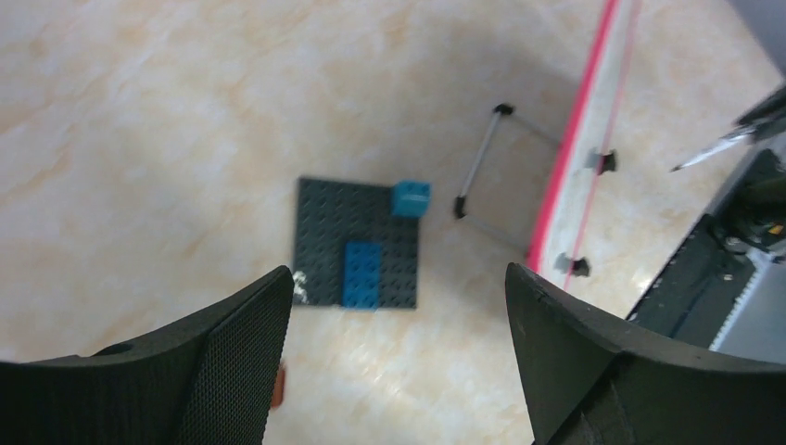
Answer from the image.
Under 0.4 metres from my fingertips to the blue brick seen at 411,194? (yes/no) yes
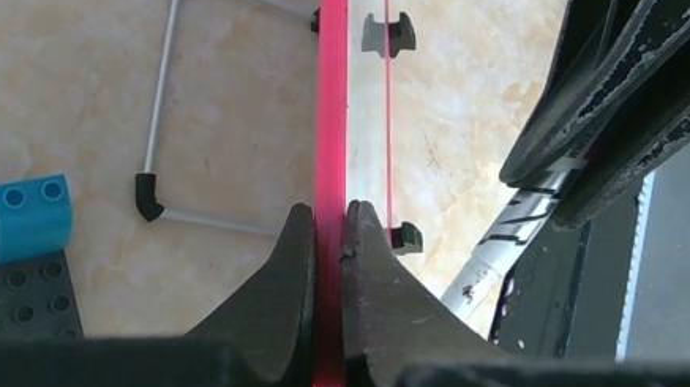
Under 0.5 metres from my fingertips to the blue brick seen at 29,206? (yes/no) yes
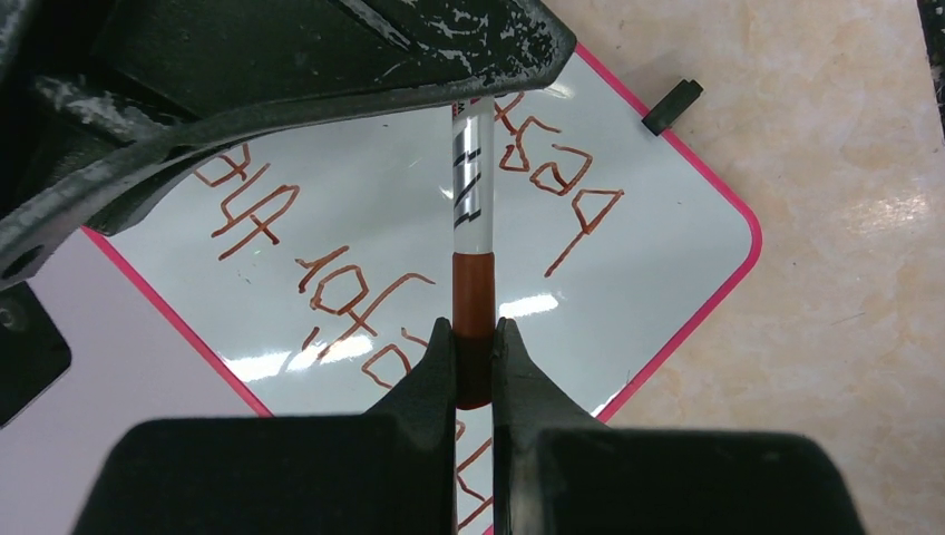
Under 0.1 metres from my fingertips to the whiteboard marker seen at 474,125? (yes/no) yes
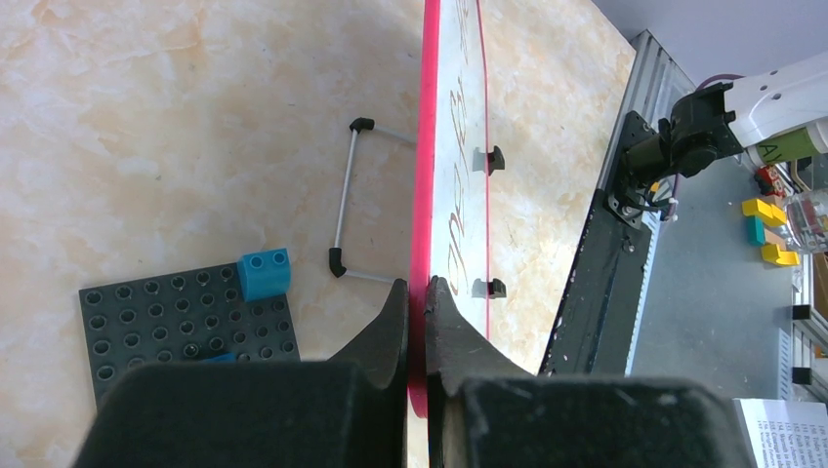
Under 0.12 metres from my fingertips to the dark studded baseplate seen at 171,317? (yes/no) no
